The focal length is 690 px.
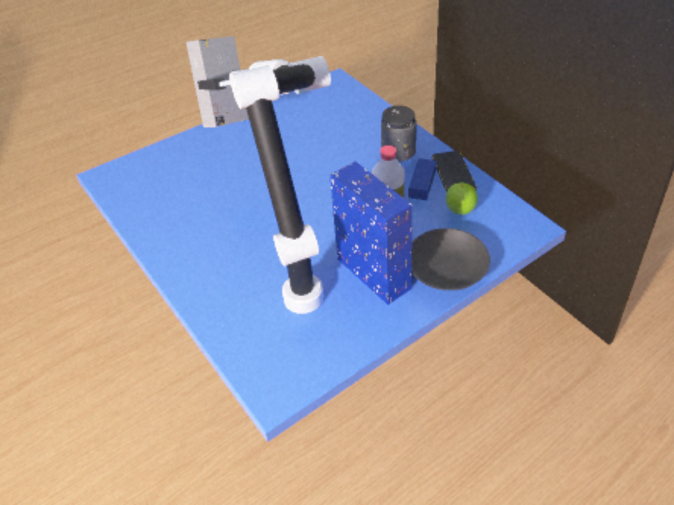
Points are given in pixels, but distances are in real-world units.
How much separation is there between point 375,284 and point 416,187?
28.0 centimetres

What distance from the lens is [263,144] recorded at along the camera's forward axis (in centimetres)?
109.7

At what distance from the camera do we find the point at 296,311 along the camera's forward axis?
1.261m

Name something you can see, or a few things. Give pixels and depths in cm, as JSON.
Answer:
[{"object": "box", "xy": [372, 231], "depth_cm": 116.6}, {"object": "bowl", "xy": [448, 260], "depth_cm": 132.4}, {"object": "jar", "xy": [399, 131], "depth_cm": 147.6}]

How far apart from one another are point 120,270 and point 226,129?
878 millimetres

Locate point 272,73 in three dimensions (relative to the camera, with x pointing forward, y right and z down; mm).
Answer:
(1062, -97, -276)

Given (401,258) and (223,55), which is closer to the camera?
(401,258)

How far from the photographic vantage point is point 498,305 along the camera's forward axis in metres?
2.128

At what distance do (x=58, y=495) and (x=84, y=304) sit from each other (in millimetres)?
614

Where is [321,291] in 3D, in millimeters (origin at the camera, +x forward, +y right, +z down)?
(1256, -25, 69)

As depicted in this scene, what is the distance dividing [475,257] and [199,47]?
2.216ft

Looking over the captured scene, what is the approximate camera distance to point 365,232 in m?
1.193

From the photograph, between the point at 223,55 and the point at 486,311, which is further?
the point at 486,311

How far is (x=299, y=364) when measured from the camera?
1192 mm

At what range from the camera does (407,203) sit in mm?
1129

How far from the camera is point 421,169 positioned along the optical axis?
1478mm

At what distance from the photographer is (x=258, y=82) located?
105.6 cm
